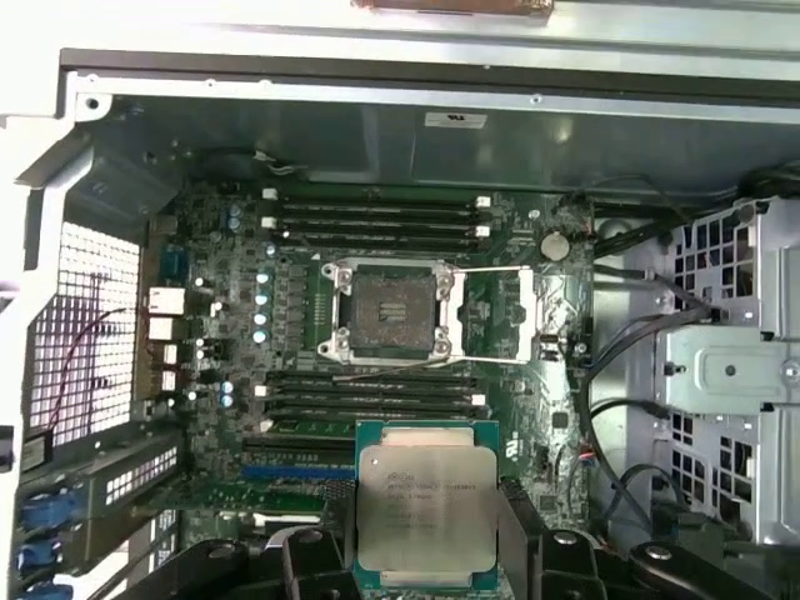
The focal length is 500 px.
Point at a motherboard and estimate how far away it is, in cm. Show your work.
Position in the image: (354, 305)
Endpoints: (173, 364), (579, 357)
Size in pixels = √((579 - 173)² + (364 - 357)²) = 406 px
Physical size ≈ 28.3 cm
Distance from the camera = focal length × physical size / size in pixels = 500 × 28.3 / 406 = 34.9 cm
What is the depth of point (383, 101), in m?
0.207
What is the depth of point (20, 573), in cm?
22.1
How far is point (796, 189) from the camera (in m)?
0.280
